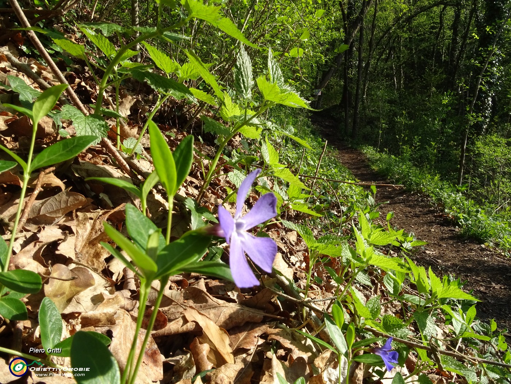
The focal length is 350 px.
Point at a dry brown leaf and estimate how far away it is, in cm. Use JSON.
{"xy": [207, 308], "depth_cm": 23.9}
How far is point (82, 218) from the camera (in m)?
0.230
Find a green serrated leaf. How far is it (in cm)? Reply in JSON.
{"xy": [164, 84], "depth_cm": 23.0}
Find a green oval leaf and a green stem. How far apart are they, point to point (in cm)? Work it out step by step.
Green oval leaf: pixel (162, 158), depth ≈ 12.1 cm
Green stem: pixel (21, 198), depth ≈ 14.6 cm
Offset in the image plane ≈ 6.7 cm
Depth offset = 14.6 - 12.1 = 2.5 cm
Total distance = √(offset in the image plane² + depth offset²) = √(6.7² + 2.5²) = 7.2 cm
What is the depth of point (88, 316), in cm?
18.8
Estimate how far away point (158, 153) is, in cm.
12.1
